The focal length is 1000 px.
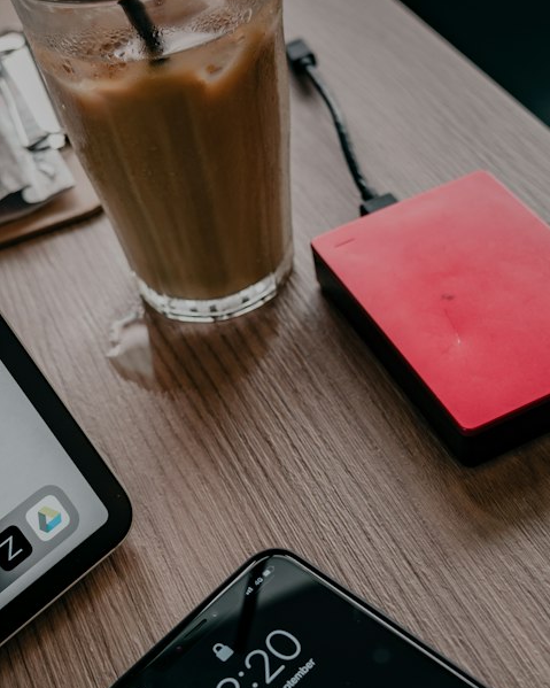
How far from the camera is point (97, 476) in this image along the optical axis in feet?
1.33

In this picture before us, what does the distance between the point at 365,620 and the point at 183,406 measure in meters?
0.14

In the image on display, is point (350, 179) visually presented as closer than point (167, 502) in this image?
No

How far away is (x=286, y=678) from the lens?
35cm

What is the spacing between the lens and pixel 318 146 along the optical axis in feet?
1.89

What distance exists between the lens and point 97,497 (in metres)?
0.40

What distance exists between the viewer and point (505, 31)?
40.3 inches

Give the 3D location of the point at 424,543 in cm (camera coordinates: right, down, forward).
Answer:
(6, 8, 40)

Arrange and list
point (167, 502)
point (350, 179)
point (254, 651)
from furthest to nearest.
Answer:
1. point (350, 179)
2. point (167, 502)
3. point (254, 651)

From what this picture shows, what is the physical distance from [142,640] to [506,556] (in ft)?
0.47

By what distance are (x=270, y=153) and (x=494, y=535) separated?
0.20 meters

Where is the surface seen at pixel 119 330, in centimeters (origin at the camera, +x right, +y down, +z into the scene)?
(-8, -1, 50)

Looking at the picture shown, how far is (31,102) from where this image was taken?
2.11 ft

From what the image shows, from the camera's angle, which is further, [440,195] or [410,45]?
[410,45]

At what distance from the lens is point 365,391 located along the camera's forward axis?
452 mm

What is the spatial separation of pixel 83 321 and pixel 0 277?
0.22 ft

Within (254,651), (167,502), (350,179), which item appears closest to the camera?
(254,651)

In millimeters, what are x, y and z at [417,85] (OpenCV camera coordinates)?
(86, -156, 606)

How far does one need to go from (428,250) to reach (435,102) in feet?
0.53

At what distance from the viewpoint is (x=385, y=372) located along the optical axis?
1.50 ft

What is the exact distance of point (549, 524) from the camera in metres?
0.39

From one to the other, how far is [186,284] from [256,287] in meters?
0.04

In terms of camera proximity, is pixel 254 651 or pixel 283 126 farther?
pixel 283 126
